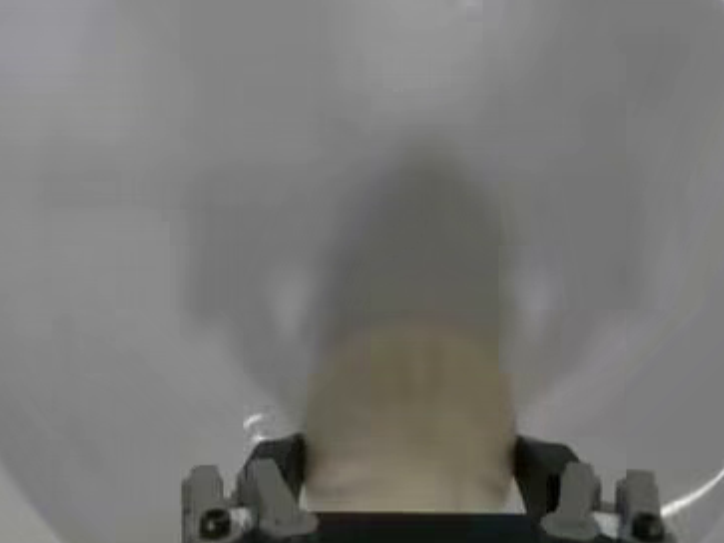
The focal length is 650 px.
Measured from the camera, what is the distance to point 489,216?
0.250 meters

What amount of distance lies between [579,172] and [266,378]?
14.3 cm

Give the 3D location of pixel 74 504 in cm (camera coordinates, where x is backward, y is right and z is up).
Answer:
(-24.0, -10.6, -8.6)

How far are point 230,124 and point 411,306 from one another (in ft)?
0.314

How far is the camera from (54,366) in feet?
0.784

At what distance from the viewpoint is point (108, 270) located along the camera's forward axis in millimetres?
243

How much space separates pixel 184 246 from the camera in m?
0.246

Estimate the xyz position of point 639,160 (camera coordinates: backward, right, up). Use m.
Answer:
(-0.249, 0.106, 0.042)

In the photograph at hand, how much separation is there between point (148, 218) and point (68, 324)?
0.158 feet

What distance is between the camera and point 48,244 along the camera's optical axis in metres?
0.239

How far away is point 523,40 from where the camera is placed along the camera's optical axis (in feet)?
0.809

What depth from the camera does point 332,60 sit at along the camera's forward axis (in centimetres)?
24.6

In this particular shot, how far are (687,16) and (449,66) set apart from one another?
8.8 cm

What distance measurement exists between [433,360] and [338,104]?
3.98 inches

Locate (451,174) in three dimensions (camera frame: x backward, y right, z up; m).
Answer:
(-0.249, 0.034, 0.037)

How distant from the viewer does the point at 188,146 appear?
0.245 metres

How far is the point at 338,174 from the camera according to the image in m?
0.248

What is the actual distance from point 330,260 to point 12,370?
12.1 centimetres
